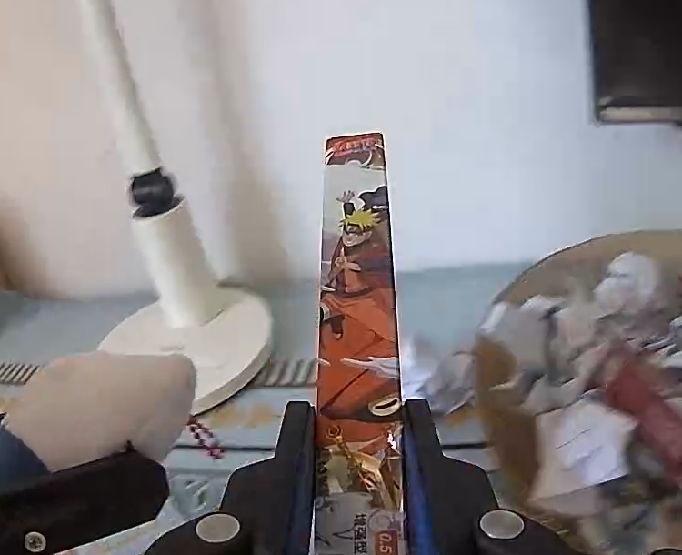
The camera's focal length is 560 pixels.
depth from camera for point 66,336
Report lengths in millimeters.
504 millimeters

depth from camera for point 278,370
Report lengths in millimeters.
405 millimeters

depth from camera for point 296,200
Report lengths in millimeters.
464 millimeters

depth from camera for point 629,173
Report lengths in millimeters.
396 millimeters

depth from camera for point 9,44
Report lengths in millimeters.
427 millimeters

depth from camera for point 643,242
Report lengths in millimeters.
320 millimeters

